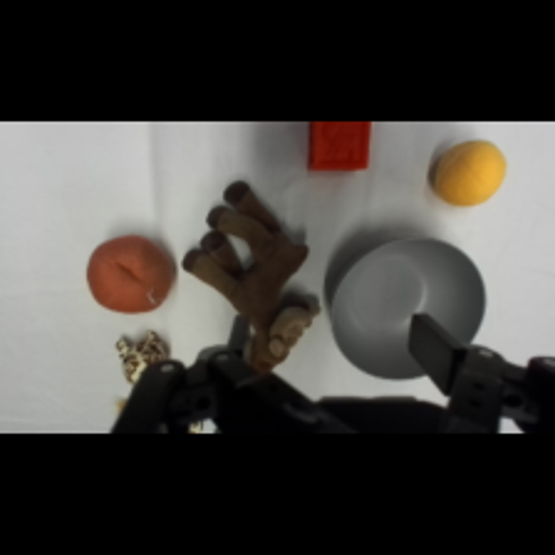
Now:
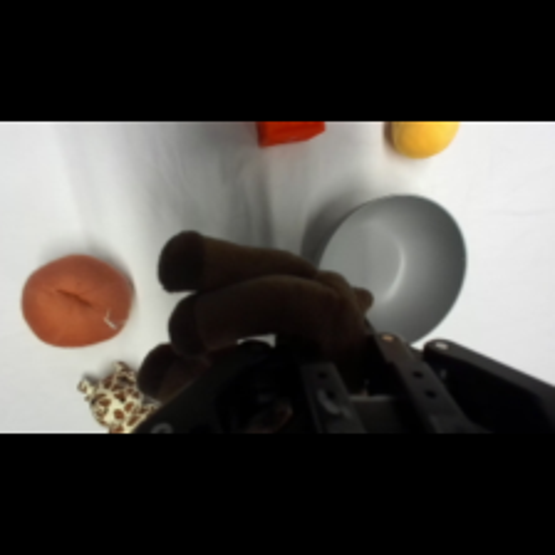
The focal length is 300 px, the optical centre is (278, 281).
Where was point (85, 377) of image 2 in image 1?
[123, 338]
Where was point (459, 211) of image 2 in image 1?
[492, 263]
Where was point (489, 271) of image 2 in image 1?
[514, 327]
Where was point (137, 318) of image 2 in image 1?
[173, 298]
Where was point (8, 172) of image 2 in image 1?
[100, 160]
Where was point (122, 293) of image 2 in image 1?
[166, 276]
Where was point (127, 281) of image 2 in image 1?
[172, 267]
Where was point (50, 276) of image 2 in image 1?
[114, 251]
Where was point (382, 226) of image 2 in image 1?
[409, 263]
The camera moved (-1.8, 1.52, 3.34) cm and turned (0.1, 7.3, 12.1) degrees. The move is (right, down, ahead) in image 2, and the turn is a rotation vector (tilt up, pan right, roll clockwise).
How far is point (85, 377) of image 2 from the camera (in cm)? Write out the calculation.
Match in image 1: (123, 338)
Lens distortion: small
With the camera's turn undone = (123, 338) rotated by (-0.1, -7.3, -12.1) degrees = (88, 381)
Disparity in y = 381 − 377 = 4 px, too small to triangulate
Depth ≈ 35.7 cm
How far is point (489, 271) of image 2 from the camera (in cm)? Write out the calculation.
Match in image 1: (514, 327)
Lens distortion: small
With the camera's turn undone = (514, 327) rotated by (-0.1, -7.3, -12.1) degrees = (462, 281)
Disparity in x = 462 − 489 = -27 px
Pixels from centre = 462 − 278 = 184 px
Depth = (focal length × move right − pixels from centre × move ahead) / disparity = (300 × (-1.8) − 184 × 3.34) / (-27) = (-540 − 614.56) / (-27) = -1154.56 / (-27) = 42.8 cm
